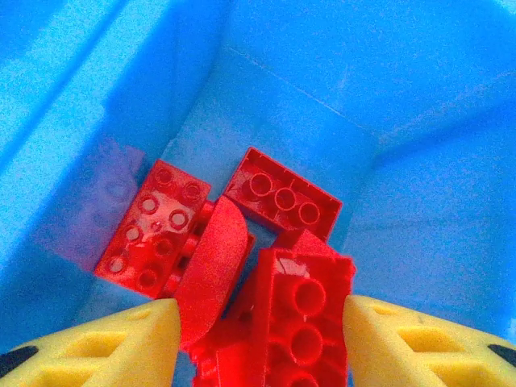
Check whether the red lego seen at (272, 195) sits less than 4 centimeters away from the jaw tips. no
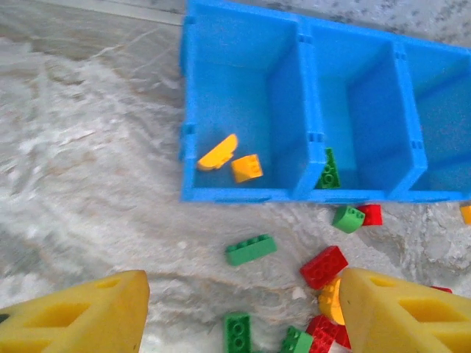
Check whether the green lego seen at (349, 218) sits less than 19 centimeters away from the jaw tips. no
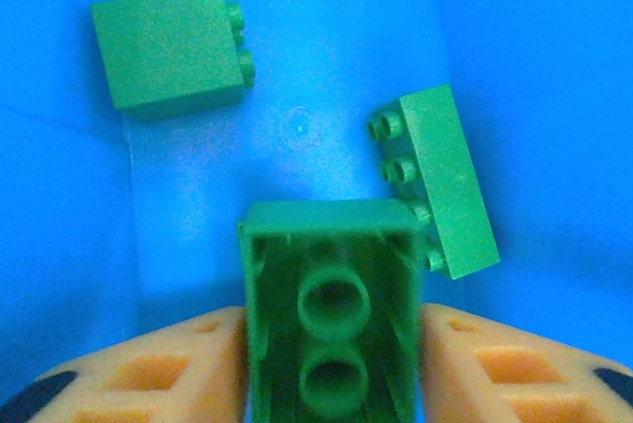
Check whether the blue bin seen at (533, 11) sits less than 30 centimeters away from the jaw tips. yes
